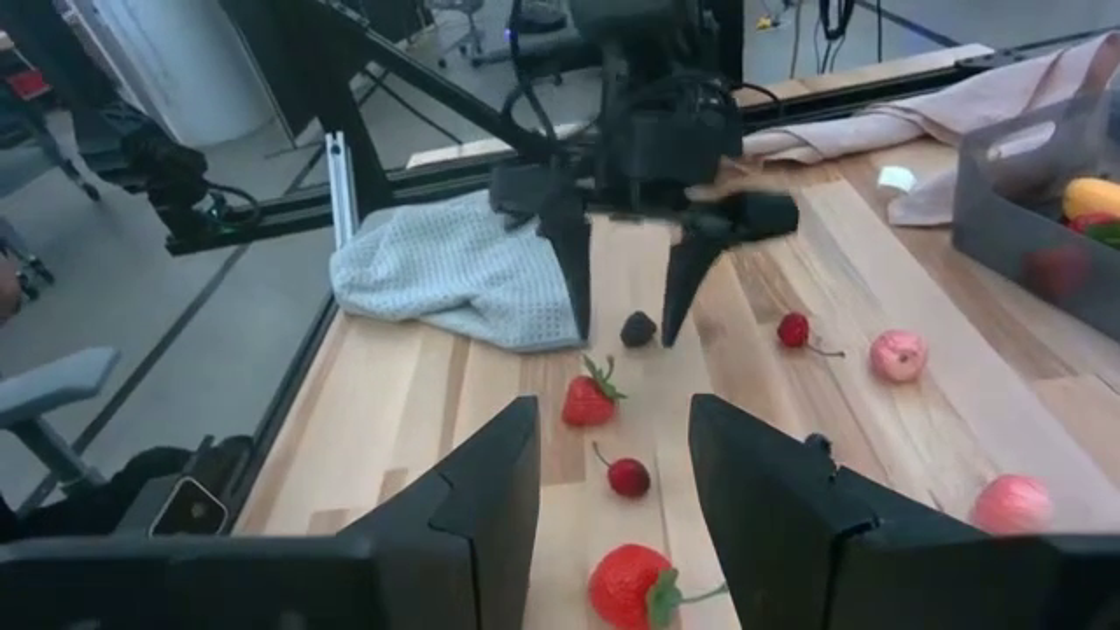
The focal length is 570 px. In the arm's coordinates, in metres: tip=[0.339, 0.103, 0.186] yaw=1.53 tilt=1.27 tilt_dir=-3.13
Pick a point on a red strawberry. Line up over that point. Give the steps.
Red strawberry: at (592, 394)
Spot straight below the gripper: below the image
Gap right in the image ≈ -0.023 m
Gap up in the image ≈ 0.180 m
Image right, in the arm's axes = (cos(yaw), sin(yaw)) = (cos(1.53), sin(1.53)) = (0.041, 0.999)
Image up, in the arm's axes = (-sin(yaw), cos(yaw)) = (-0.999, 0.041)
Move = gap right × image right + gap up × image up = -0.023 × (0.041, 0.999) + 0.180 × (-0.999, 0.041) = (-0.181, -0.016) m
Target = tip + move = (0.339, 0.103) + (-0.181, -0.016) = (0.158, 0.087) m
Distance to move = √((-0.181)² + (-0.016)²) = 0.182 m
Lined up before moving (within 0.02 m)? 0.182 ≥ 0.02, so no
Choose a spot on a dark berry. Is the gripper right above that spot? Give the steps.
Dark berry: at (639, 329)
Spot straight below the gripper: below the image
Gap right in the image ≈ 0.013 m
Gap up in the image ≈ 0.246 m
Image right, in the arm's axes = (cos(yaw), sin(yaw)) = (cos(1.53), sin(1.53)) = (0.041, 0.999)
Image up, in the arm's axes = (-sin(yaw), cos(yaw)) = (-0.999, 0.041)
Move = gap right × image right + gap up × image up = 0.013 × (0.041, 0.999) + 0.246 × (-0.999, 0.041) = (-0.245, 0.023) m
Target = tip + move = (0.339, 0.103) + (-0.245, 0.023) = (0.094, 0.126) m
Distance to move = √((-0.245)² + 0.023²) = 0.246 m
Lined up (within 0.02 m)? 0.246 ≥ 0.02, so no
